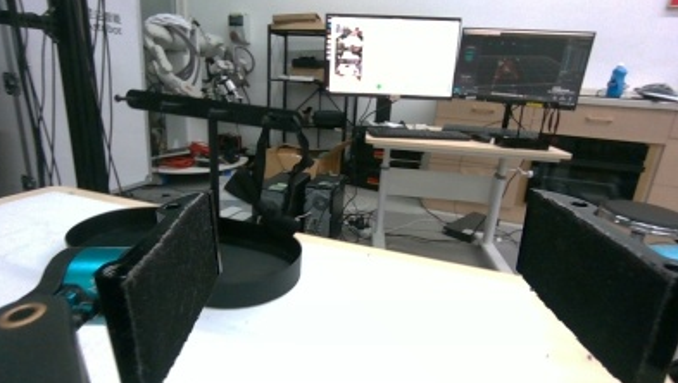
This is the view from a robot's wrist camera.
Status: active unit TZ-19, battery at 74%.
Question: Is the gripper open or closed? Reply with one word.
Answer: Open

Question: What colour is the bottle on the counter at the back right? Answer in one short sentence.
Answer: The bottle is blue.

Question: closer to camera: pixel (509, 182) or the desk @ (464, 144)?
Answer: the desk @ (464, 144)

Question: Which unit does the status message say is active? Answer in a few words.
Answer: Unit TZ-19

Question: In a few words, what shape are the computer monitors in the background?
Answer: Flat and rectangular

